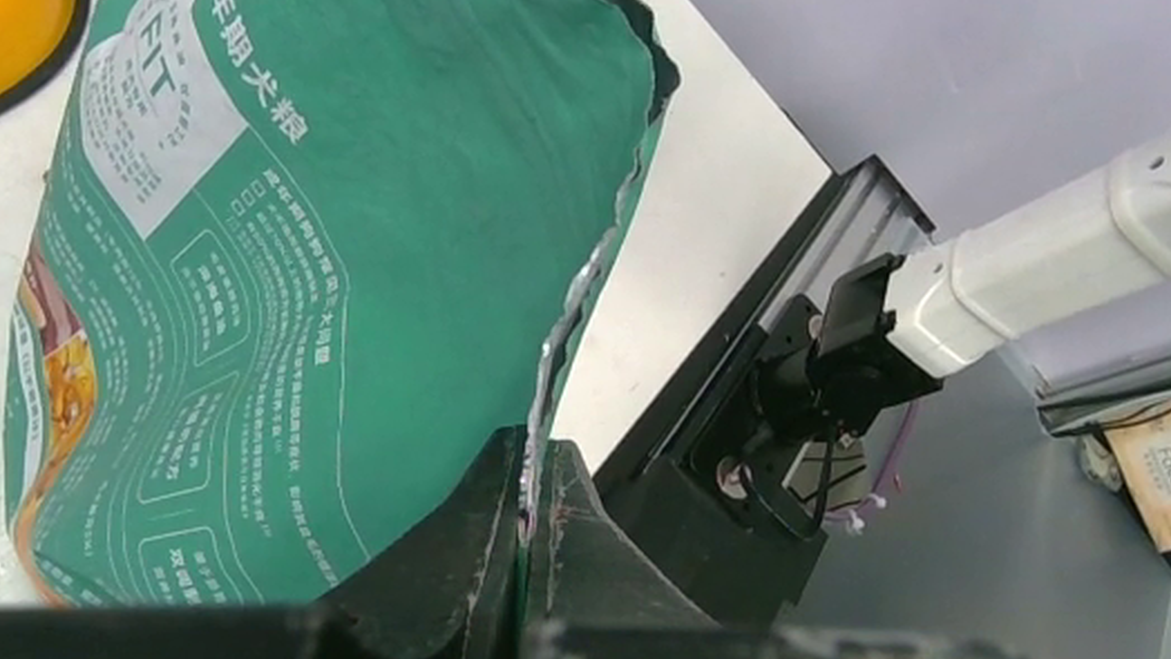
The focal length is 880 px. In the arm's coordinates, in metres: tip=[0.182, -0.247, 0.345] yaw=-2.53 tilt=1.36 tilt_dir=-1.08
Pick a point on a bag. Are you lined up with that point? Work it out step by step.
Bag: at (360, 126)
Where the gripper would land, going straight down: (200, 647)
Error right in the image: about -0.035 m (as if seen from straight overhead; perspective puts the point's pixel right of the landing spot)
Error up in the image: about 0.066 m
Image right, in the arm's axes = (cos(yaw), sin(yaw)) = (cos(-2.53), sin(-2.53)) = (-0.819, -0.574)
Image up, in the arm's axes = (-sin(yaw), cos(yaw)) = (0.574, -0.819)
Move = error right * image right + error up * image up = -0.035 * (-0.819, -0.574) + 0.066 * (0.574, -0.819) = (0.067, -0.034) m
Goal = tip + move = (0.182, -0.247) + (0.067, -0.034) = (0.249, -0.281) m
Distance to move = sqrt(0.067^2 + (-0.034)^2) = 0.075 m
Lined up (within 0.02 m)? 0.075 >= 0.02, so no
